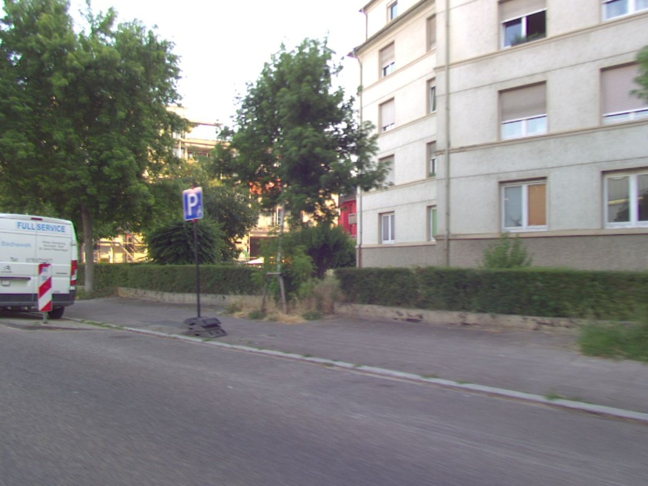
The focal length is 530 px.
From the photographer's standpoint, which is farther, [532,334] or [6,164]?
[6,164]

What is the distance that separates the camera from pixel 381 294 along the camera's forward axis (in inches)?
489

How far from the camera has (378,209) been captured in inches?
1162

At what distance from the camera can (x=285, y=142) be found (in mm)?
11461

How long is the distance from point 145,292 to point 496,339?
1347cm

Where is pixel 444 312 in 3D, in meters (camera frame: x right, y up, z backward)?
(2.52, -1.41, -11.09)

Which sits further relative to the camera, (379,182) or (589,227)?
(589,227)

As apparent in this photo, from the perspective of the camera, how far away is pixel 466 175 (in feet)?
60.7

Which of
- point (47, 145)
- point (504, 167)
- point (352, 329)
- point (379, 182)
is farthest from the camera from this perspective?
point (47, 145)

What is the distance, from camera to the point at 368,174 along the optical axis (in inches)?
495

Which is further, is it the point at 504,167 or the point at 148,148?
the point at 148,148

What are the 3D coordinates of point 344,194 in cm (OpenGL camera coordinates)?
(49, 112, -1275)

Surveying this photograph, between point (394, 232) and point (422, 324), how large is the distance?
17436mm

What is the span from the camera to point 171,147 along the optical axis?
1929cm

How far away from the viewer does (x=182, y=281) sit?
57.7ft

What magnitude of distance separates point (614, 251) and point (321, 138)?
9.71 metres

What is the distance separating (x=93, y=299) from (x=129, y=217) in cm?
329

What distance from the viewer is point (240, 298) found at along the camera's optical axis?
13778 mm

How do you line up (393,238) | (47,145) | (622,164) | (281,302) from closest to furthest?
(281,302) → (622,164) → (47,145) → (393,238)

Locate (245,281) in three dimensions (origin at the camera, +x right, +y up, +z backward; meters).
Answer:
(-2.31, -1.09, -15.64)

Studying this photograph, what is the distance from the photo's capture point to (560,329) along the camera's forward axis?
955 cm

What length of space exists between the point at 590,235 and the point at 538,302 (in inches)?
281

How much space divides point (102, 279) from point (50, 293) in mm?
10180
